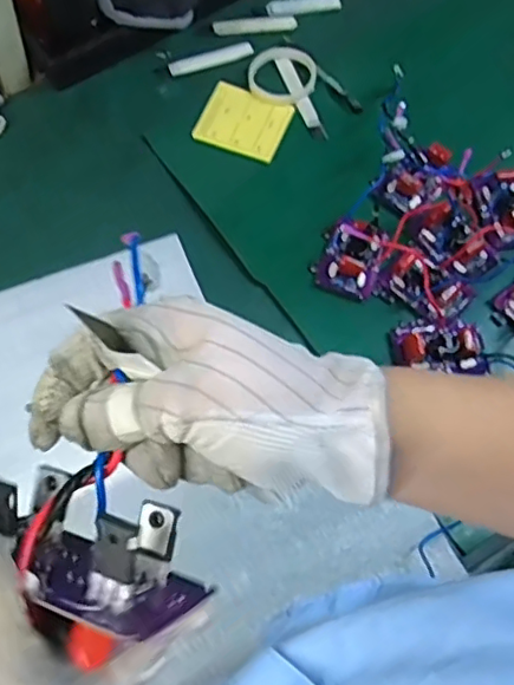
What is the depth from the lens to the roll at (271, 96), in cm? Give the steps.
Edges: (247, 75), (317, 75)
Actual size parallel to the image plane ≈ 9.4 cm
Size in pixels = 317 − 247 = 70 px
Focal length ≈ 670 px
Distance from the camera = focal length × actual size ÷ size in pixels = 670 × 9.4 ÷ 70 = 90.0 cm
